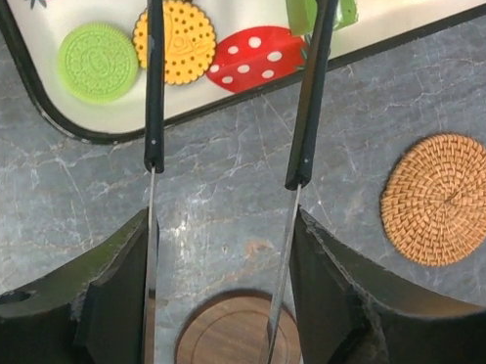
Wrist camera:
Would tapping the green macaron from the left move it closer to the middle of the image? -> yes
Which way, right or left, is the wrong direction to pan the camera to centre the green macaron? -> right
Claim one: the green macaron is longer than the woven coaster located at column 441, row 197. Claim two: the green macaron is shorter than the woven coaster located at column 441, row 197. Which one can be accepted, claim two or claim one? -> claim two
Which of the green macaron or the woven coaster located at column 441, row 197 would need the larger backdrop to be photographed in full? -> the woven coaster
